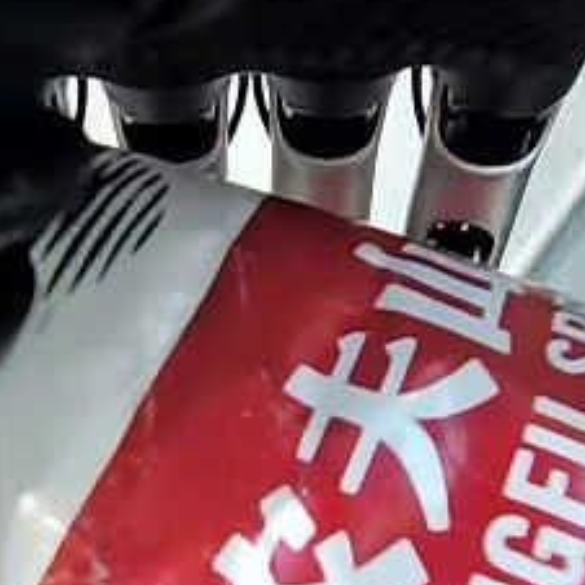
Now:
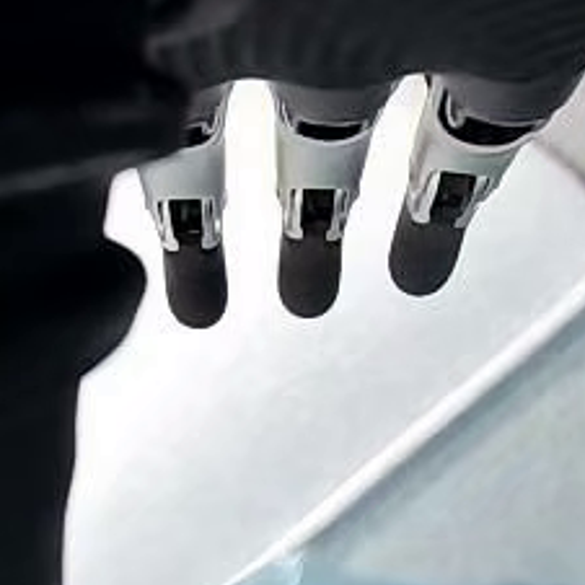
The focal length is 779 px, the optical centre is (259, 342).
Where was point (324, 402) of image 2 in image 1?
hidden
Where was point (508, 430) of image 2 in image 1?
[567, 264]
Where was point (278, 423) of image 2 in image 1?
hidden
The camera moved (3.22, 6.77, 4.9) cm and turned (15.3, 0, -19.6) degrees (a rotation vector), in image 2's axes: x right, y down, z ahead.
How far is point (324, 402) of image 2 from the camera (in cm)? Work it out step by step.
Match in image 1: hidden, so can't triangulate
Depth by eye ≈ 25.4 cm
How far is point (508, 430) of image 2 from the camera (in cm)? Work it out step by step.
Match in image 1: (567, 264)
Lens distortion: small
Corrected for the turn = (567, 264) rotated by (-15.3, 0, 19.6) degrees = (548, 581)
Disparity in y = 581 − 430 = 151 px
Pixels from centre = 581 − 342 = 239 px
Depth = (focal length × move down − pixels from centre × move ahead) / disparity = (779 × 6.77 − 239 × 4.9) / 151 = (5273.83 − 1171.1) / 151 = 4102.73 / 151 = 27.2 cm
